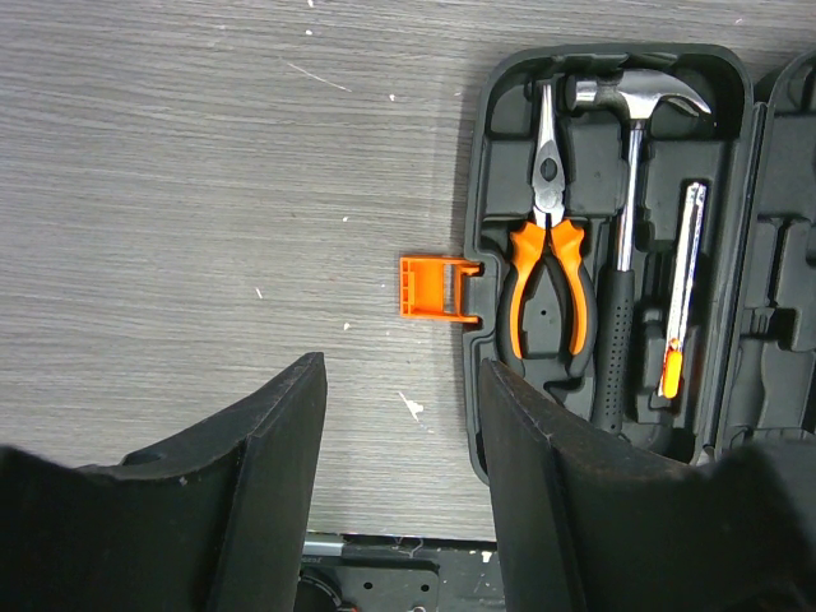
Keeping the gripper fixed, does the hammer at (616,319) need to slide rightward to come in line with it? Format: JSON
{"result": false}
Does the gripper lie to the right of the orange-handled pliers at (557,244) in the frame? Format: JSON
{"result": false}
